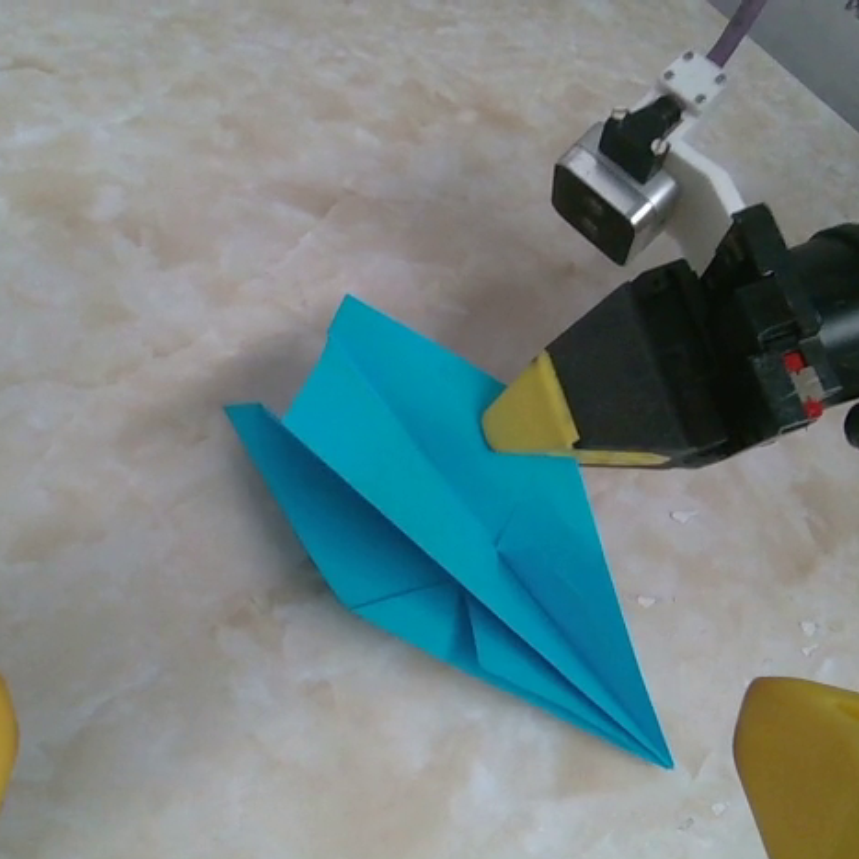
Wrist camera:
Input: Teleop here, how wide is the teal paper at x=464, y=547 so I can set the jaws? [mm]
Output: 87 mm.
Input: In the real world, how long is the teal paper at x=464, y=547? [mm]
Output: 187 mm.
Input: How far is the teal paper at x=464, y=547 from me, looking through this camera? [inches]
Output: 9.9 in.
